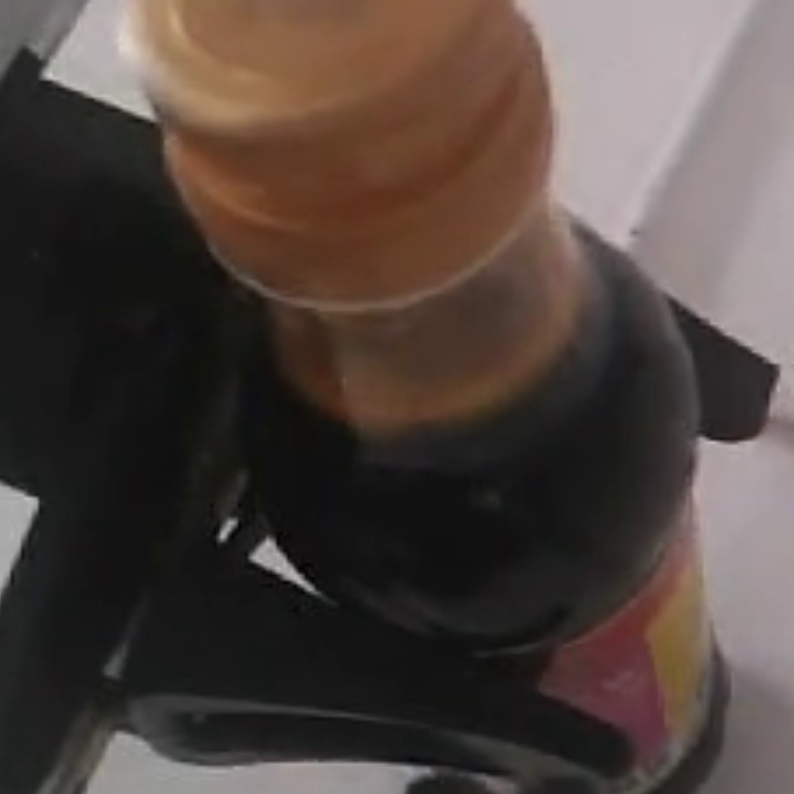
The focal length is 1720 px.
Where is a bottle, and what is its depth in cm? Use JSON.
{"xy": [473, 383], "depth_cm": 21.1}
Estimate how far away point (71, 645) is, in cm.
26.2
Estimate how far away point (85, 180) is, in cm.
26.4
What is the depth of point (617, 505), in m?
0.234
